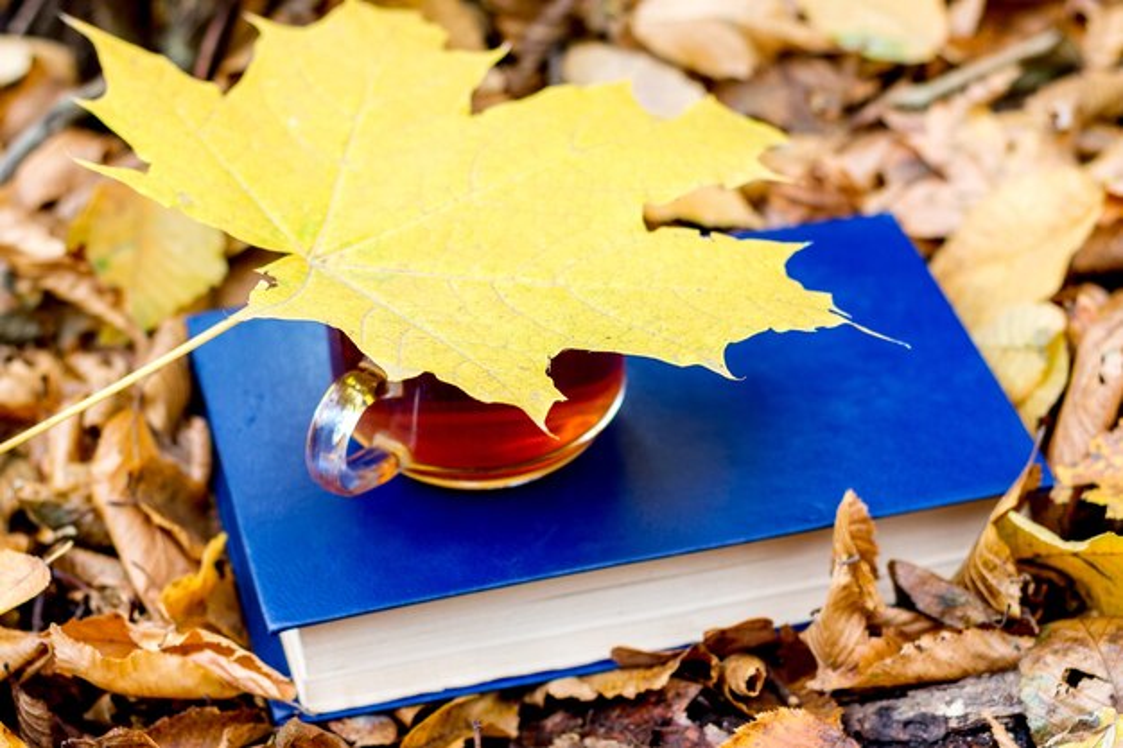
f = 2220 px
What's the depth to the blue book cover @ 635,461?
0.628 m.
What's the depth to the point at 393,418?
0.586 m.
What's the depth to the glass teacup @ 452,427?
0.582 m.
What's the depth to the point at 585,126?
0.628 m.
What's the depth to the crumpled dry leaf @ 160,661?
0.584 m.
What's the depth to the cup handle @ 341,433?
0.570 m.
